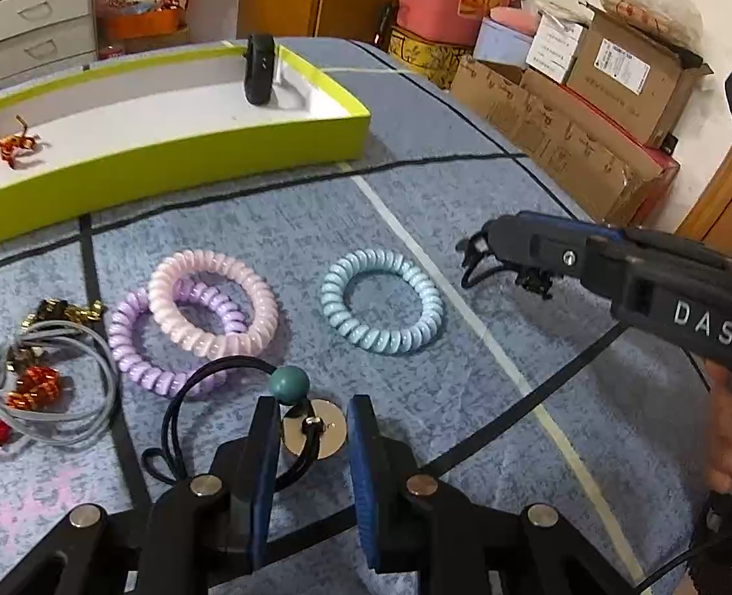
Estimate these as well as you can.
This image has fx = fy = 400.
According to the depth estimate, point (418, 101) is 13 in from the camera.
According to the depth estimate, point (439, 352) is 7 in from the camera.
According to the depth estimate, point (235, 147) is 8 in from the camera.
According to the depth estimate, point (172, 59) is 10 in from the camera.
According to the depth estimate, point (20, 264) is 5 in from the camera.
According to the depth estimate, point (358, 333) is 6 in from the camera.
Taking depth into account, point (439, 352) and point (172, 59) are 11 in apart.
